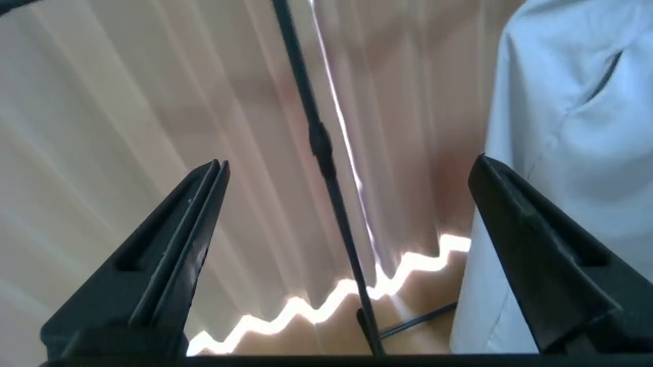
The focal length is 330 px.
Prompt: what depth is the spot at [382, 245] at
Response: 1030 millimetres

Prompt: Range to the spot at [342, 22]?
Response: 629 millimetres

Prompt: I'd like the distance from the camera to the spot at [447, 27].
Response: 683 millimetres

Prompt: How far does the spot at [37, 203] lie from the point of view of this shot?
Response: 697 millimetres

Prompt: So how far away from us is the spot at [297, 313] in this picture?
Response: 1073 millimetres

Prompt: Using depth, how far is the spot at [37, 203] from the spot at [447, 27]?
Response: 943 millimetres

